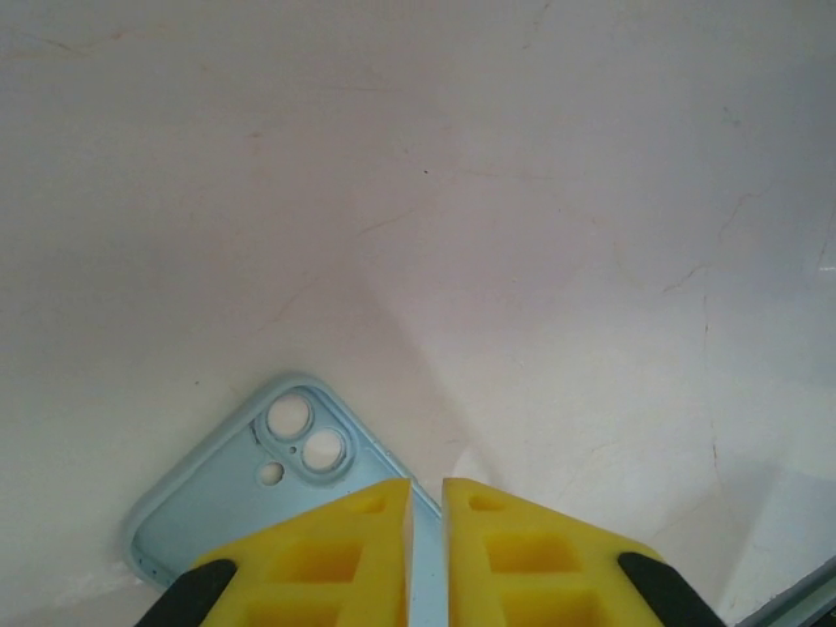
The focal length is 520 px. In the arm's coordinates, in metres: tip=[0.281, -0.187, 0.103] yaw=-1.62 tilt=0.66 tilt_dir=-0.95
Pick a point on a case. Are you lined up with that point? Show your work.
Case: pixel (224, 511)
Where the gripper would land if it went straight down: (288, 409)
Offset right in the image ~ -0.022 m
Offset up in the image ~ -0.029 m
Image right, in the arm's axes = (cos(yaw), sin(yaw)) = (cos(-1.62), sin(-1.62)) = (-0.049, -0.999)
Image up, in the arm's axes = (-sin(yaw), cos(yaw)) = (0.999, -0.049)
Move = offset right * image right + offset up * image up = -0.022 * (-0.049, -0.999) + (-0.029) * (0.999, -0.049) = (-0.028, 0.023) m
Target = tip + move = (0.281, -0.187) + (-0.028, 0.023) = (0.253, -0.164) m
Distance to move = sqrt((-0.028)**2 + 0.023**2) = 0.036 m
Lined up (within 0.02 m)? 0.036 >= 0.02, so no
